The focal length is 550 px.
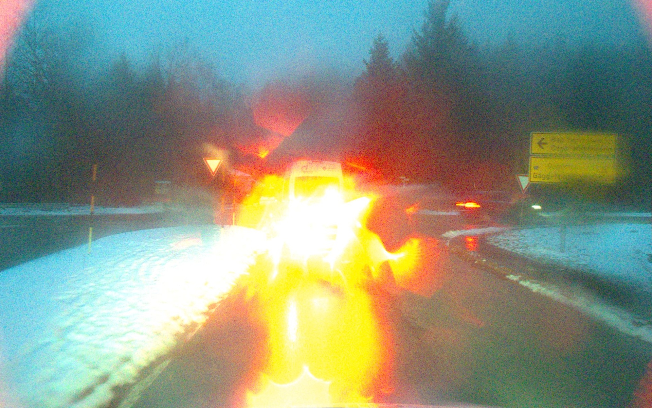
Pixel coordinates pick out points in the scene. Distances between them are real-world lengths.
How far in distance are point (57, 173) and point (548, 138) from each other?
35.9 metres

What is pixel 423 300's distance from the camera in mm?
8446

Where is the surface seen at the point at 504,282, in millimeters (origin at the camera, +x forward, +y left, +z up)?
(10494, -3304, -1487)

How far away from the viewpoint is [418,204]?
47.1 meters

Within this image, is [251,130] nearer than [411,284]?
No

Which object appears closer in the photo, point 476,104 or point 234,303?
point 234,303

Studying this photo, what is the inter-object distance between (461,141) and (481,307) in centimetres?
5183

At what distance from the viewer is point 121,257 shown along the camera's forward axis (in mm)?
11314

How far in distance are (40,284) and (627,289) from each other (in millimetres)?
9401

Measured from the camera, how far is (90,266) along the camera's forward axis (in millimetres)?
9981

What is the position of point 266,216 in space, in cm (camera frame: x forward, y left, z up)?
(1104, 132, -29)

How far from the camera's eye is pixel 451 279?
1055 cm

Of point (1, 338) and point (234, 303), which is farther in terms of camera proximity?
point (234, 303)

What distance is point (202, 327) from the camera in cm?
653

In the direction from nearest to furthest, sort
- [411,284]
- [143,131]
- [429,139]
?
[411,284]
[143,131]
[429,139]

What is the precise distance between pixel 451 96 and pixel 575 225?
3286 cm

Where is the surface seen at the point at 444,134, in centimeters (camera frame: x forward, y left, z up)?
(5794, -1189, 665)

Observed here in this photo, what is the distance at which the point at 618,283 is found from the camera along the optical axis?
997 centimetres

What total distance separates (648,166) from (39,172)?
3856 centimetres

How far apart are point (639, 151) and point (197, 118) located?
16292mm

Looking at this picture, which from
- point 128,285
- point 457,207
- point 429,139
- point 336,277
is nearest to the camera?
point 128,285

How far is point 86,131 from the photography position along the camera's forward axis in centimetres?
4014

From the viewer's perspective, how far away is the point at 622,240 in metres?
22.3
